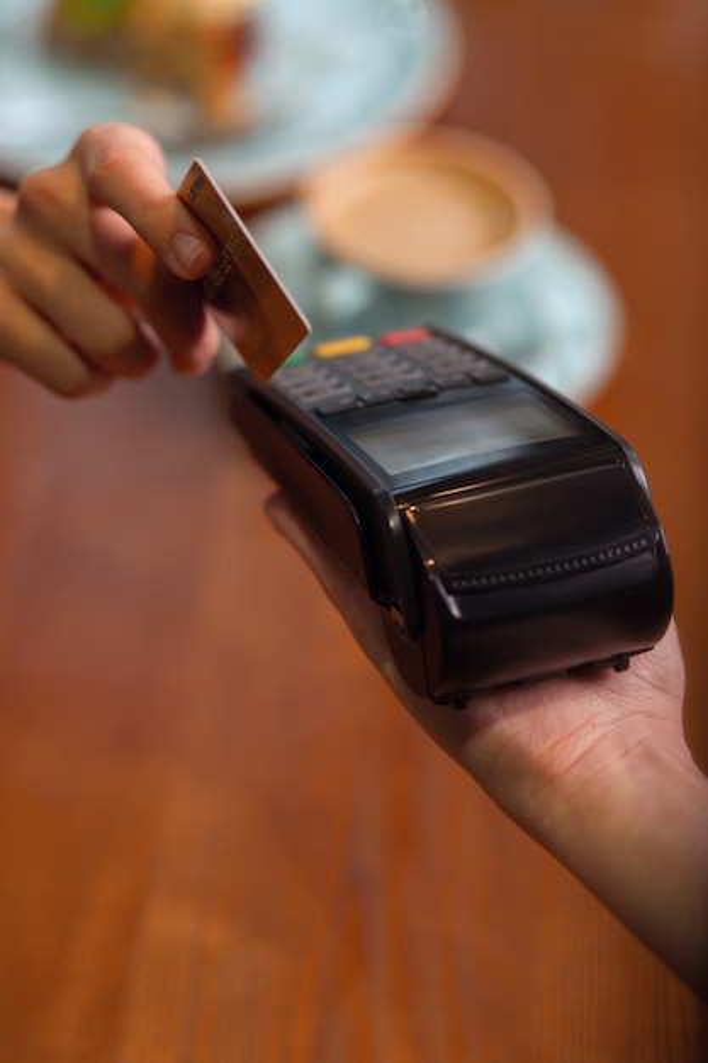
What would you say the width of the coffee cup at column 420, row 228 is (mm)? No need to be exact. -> 98
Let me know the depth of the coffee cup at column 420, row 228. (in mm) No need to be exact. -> 988
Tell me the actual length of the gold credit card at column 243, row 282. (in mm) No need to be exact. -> 73
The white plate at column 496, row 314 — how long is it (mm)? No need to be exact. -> 171
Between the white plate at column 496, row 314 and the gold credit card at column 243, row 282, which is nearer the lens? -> gold credit card
